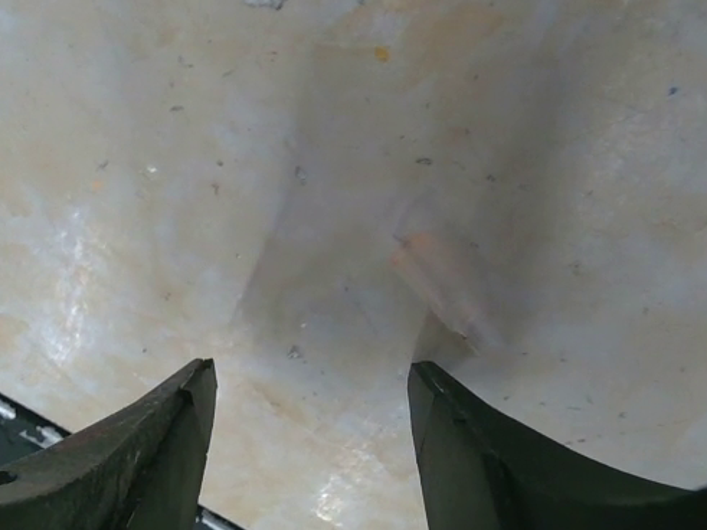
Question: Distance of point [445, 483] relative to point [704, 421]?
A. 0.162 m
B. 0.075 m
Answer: B

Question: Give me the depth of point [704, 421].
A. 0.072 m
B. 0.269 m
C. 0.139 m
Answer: C

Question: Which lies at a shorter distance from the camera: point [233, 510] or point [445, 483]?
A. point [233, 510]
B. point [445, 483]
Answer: B

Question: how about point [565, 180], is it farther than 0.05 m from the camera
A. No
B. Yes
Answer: B

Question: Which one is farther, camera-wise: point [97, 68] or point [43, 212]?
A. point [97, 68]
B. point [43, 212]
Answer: B

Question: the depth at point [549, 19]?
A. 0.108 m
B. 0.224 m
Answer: A

